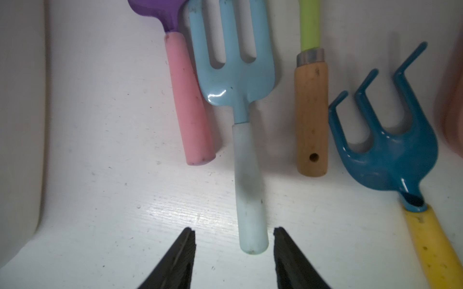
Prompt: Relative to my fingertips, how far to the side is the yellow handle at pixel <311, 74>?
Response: It comes to 2.2 in right.

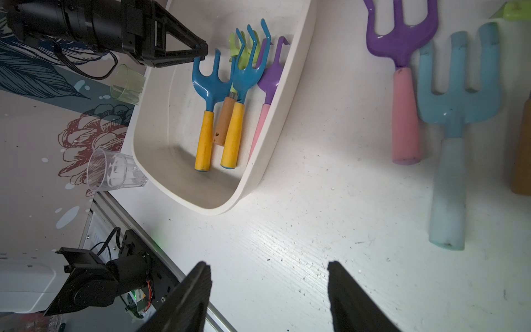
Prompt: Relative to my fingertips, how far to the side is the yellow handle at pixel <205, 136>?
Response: It comes to 4.1 in left.

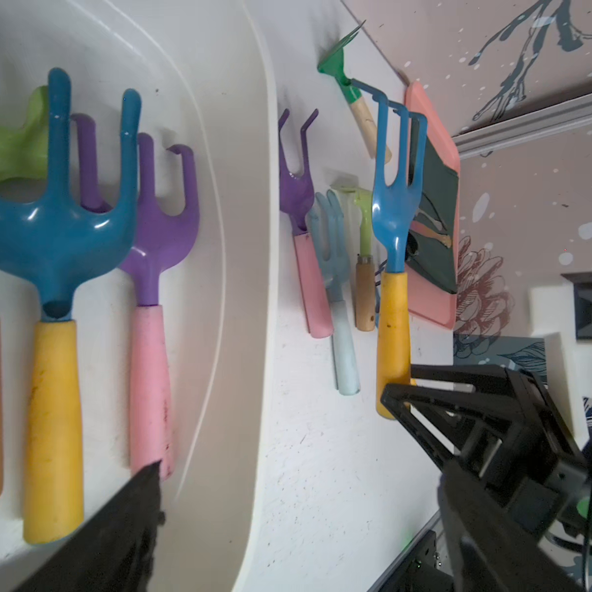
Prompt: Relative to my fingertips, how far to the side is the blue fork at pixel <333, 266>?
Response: It comes to 1.5 in right.

